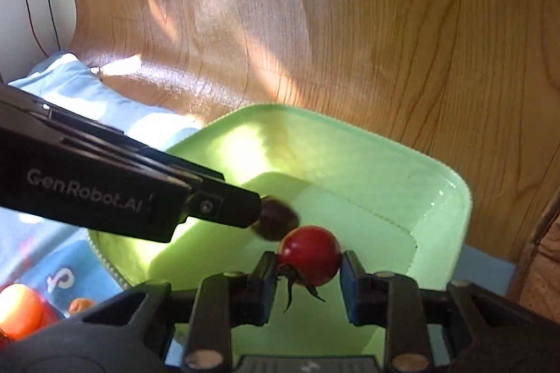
### I need the width of the small red cherry tomato at (311, 249). (in millimeters)
25 millimeters

### What's the z-distance of the small red cherry tomato at (311, 249) from the camera (millimeters)?
133 millimeters

